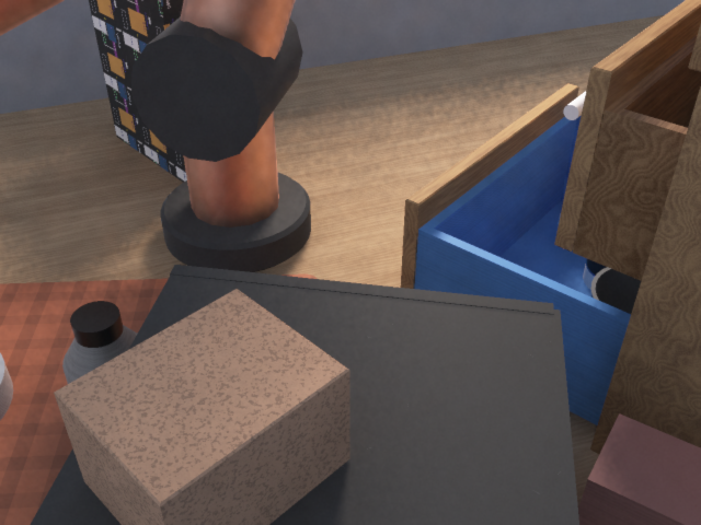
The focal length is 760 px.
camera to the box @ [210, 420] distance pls approx. 27.4cm
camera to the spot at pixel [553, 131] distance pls approx. 68.4cm
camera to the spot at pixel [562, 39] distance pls approx. 115.0cm
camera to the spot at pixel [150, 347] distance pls approx. 30.5cm
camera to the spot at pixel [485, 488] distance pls approx. 31.8cm
